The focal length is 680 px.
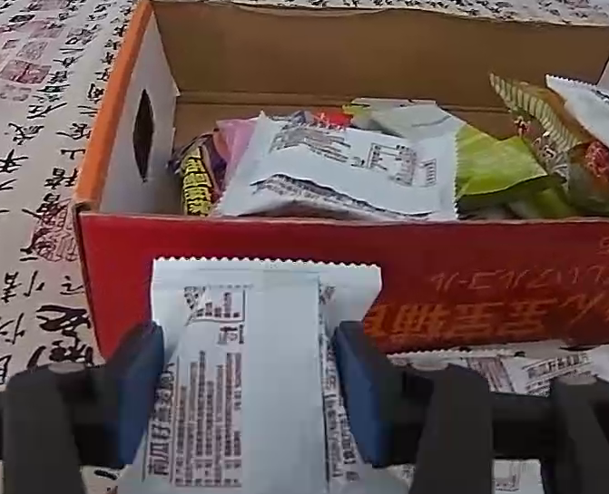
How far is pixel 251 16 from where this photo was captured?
38.8cm

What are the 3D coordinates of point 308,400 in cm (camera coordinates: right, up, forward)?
(0.1, -3.0, 13.2)

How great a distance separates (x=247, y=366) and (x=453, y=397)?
0.172ft

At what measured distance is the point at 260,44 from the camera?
1.310 feet

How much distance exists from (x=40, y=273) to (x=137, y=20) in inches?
5.82

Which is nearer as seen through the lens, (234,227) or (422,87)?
(234,227)

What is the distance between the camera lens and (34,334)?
9.83 inches

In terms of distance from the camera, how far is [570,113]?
0.323 metres

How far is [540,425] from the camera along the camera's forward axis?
3.82 inches

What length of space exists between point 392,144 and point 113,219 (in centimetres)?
11.4

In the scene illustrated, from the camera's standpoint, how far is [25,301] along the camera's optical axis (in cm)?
26.3

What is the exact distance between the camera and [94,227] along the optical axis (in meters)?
0.203

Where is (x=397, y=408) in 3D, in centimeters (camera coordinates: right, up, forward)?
(1.4, -2.5, 10.2)

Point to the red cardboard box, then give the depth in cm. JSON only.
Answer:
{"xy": [446, 282], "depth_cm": 23.0}

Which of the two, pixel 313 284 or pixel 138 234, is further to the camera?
pixel 138 234

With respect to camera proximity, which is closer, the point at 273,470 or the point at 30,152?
the point at 273,470

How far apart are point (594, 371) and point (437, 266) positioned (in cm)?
7.7

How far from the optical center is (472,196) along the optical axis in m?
0.281

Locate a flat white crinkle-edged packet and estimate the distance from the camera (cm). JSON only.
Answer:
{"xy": [241, 382], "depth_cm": 13.4}
